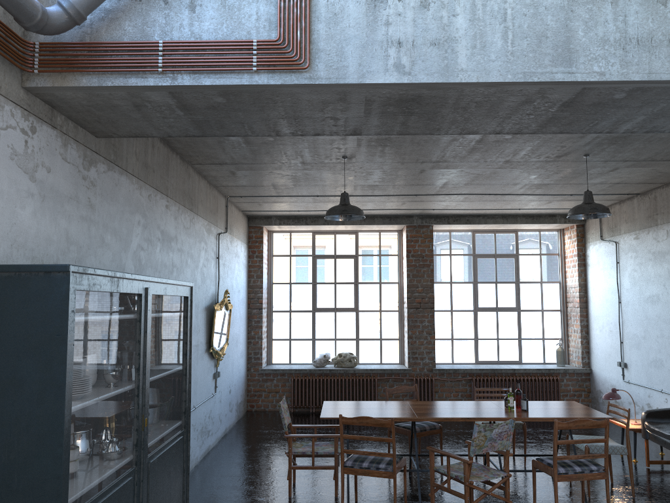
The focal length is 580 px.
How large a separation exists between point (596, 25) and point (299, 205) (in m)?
7.45

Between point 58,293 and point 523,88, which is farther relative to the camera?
point 523,88

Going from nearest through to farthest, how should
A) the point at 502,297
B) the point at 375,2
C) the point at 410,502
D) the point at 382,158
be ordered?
1. the point at 375,2
2. the point at 410,502
3. the point at 382,158
4. the point at 502,297

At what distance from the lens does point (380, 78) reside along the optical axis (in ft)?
11.5

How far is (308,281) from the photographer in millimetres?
12548

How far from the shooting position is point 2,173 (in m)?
3.36

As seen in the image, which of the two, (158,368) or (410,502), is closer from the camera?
(158,368)

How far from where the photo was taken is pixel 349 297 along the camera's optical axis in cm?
1250

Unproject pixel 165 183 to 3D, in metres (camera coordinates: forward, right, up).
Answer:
(6.41, -1.87, 0.76)

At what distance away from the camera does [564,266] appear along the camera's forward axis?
40.6 ft

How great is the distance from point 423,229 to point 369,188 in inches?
120

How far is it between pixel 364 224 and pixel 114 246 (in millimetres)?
7238

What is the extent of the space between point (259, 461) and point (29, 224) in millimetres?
5199

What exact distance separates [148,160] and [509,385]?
27.7ft

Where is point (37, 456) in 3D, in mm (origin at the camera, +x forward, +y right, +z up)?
(2825, -1448, -999)

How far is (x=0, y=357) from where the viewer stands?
2.87m

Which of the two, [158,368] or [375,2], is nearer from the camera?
[375,2]

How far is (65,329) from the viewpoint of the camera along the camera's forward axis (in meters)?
2.88

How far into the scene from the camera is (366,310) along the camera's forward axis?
1244 cm

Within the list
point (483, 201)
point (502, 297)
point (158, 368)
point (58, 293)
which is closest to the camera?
point (58, 293)

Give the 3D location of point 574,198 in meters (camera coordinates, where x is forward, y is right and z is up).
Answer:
(9.98, 4.11, 0.91)

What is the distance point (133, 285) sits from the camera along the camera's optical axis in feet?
12.5

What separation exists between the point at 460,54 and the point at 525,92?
51 centimetres
